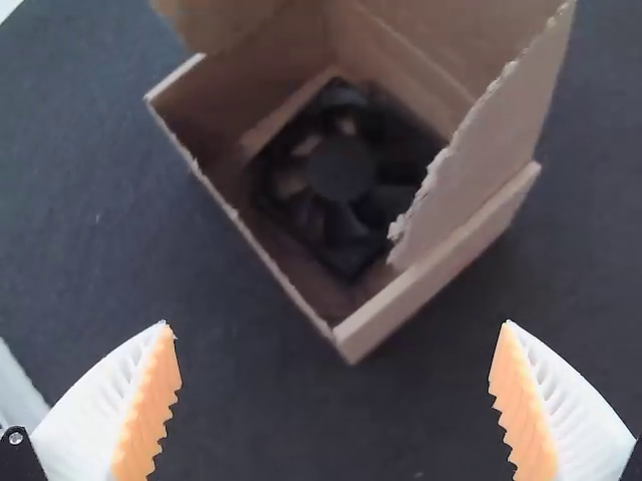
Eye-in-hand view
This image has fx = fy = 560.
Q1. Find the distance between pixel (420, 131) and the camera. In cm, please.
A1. 33.8

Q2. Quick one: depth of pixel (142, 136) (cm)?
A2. 38.2

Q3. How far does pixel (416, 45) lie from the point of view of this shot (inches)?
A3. 11.3

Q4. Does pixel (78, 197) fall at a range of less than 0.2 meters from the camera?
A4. No

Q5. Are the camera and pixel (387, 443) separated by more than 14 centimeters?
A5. Yes

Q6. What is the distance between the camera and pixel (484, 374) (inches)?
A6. 12.0

